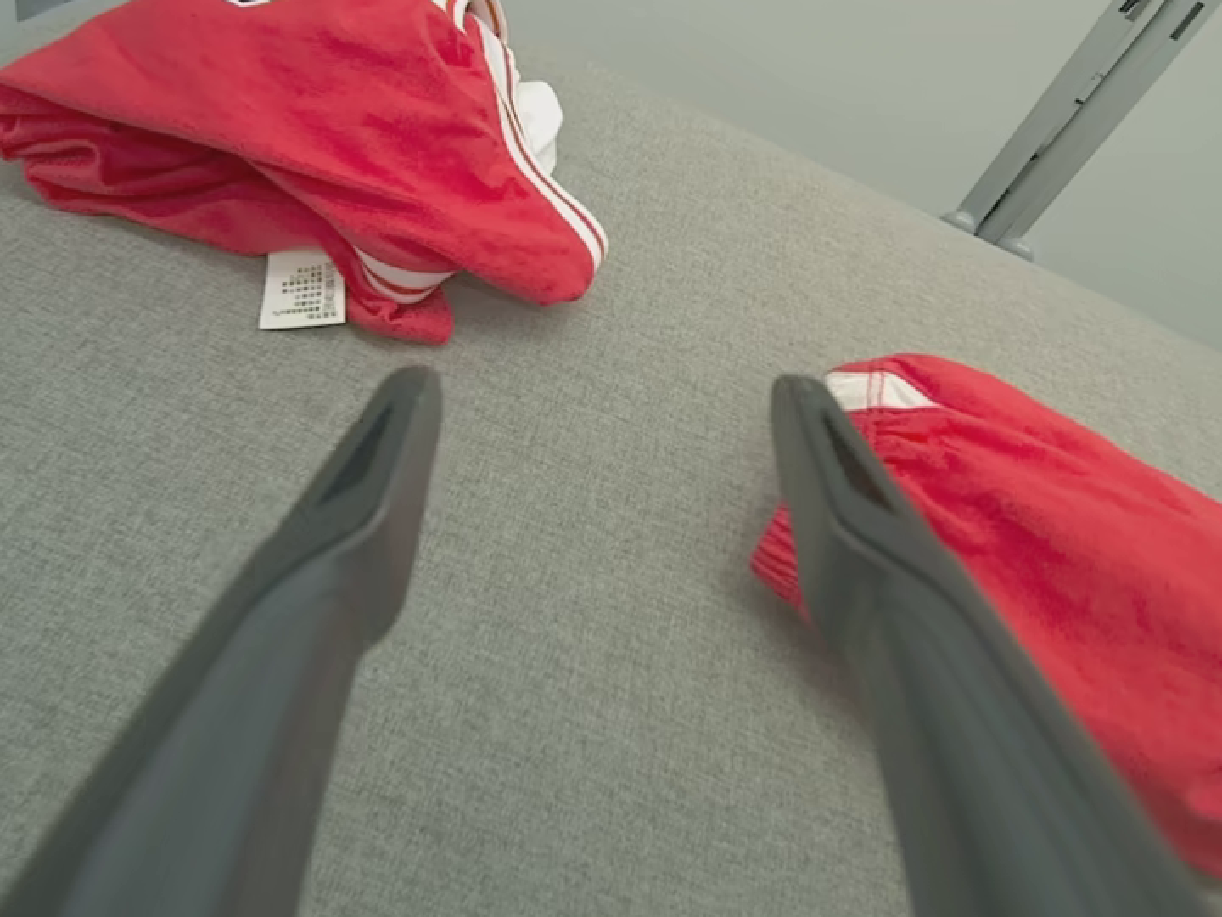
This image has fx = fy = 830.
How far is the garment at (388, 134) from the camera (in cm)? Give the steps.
True span ≈ 16.3 cm
Opposite edges: (94, 19), (586, 211)
Apparent span = √((586 − 94)² + (211 − 19)²) = 528 px
Depth = focal length × true span / apparent span = 830 × 16.3 / 528 = 25.6 cm
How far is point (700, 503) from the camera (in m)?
0.26
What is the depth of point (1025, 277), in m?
0.48
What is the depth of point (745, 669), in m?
0.23
